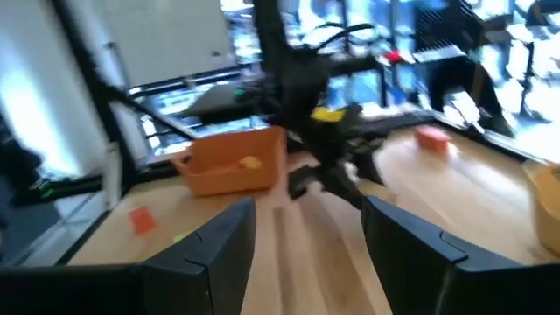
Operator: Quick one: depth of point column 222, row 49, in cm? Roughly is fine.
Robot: approx. 291 cm
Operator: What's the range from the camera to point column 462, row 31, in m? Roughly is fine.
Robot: approx. 2.05 m
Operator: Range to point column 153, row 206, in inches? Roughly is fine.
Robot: approx. 21 in
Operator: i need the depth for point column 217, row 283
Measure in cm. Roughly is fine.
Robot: approx. 6 cm
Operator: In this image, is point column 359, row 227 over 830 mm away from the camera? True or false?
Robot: false
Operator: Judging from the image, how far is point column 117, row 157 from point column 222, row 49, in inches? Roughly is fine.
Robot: approx. 101 in
